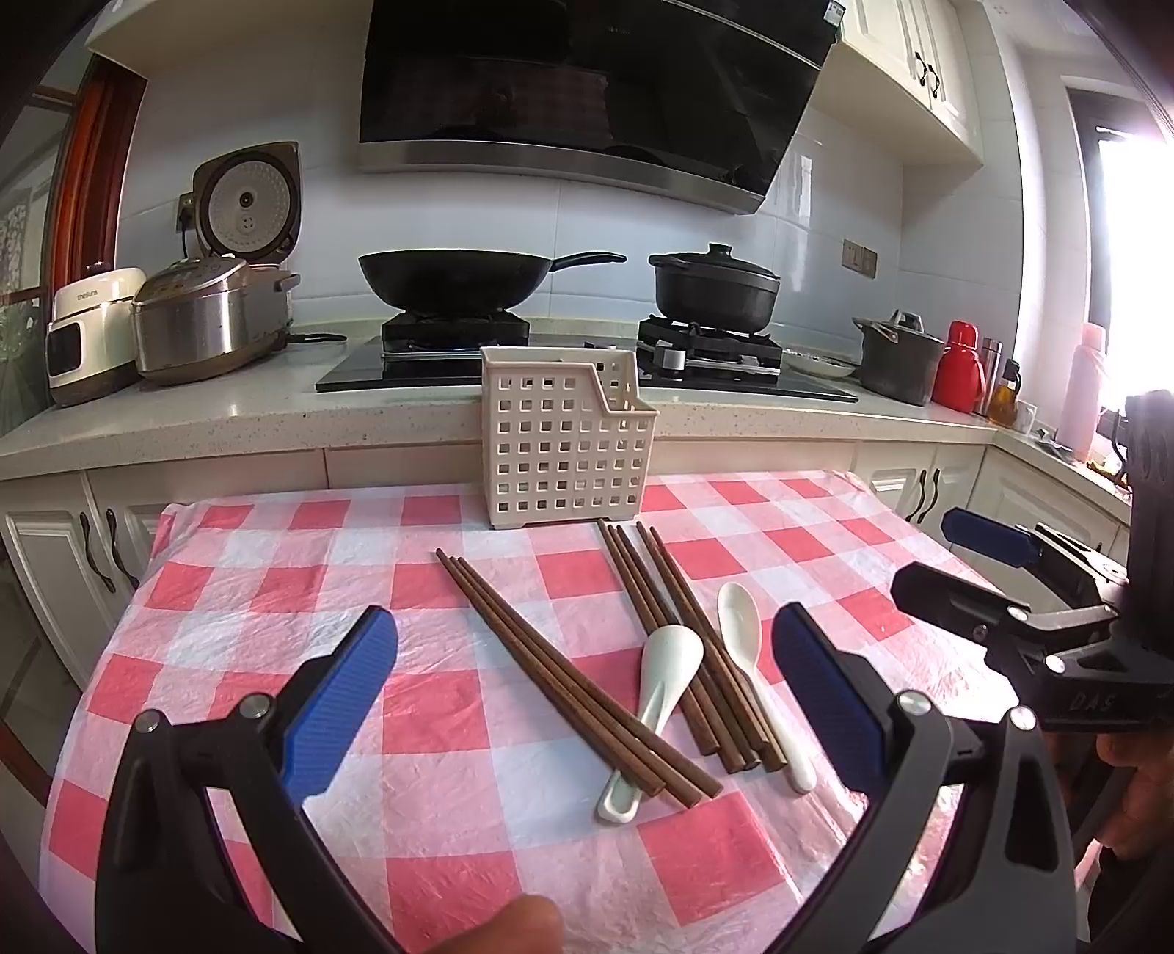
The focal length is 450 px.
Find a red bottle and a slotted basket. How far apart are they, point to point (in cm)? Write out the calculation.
Red bottle: pixel (960, 382), depth ≈ 84.7 cm
Slotted basket: pixel (569, 425), depth ≈ 35.6 cm
Gap in the image plane ≈ 100.6 cm
Depth gap = 84.7 - 35.6 = 49.1 cm
Total distance = sqrt(gap in the image plane^2 + depth gap^2) = sqrt(100.6^2 + 49.1^2) = 111.9 cm
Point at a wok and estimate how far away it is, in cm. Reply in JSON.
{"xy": [454, 282], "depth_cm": 53.9}
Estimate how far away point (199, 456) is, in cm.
34.3
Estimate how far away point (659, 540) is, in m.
0.387
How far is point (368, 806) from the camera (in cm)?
15.2
